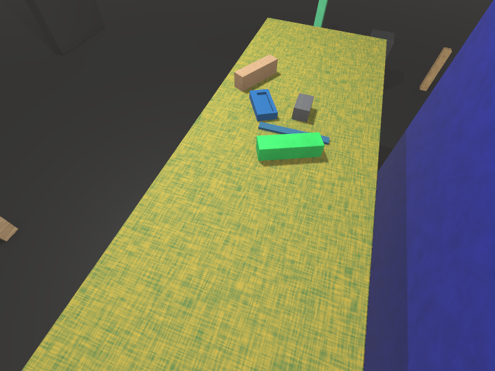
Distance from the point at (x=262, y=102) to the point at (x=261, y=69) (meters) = 0.14
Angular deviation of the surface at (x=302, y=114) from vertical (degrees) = 0
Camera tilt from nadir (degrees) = 36
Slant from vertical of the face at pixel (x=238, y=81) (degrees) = 0
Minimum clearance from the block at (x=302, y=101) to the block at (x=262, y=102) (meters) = 0.04
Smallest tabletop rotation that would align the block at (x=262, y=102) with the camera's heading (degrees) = 14
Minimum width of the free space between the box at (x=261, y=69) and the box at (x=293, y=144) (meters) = 0.25
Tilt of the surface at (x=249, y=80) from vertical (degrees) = 0
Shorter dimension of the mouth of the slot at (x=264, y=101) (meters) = 0.03
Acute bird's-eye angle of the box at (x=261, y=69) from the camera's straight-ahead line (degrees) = 43
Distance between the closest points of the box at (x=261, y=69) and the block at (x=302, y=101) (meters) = 0.16
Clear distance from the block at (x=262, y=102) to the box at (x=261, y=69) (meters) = 0.04
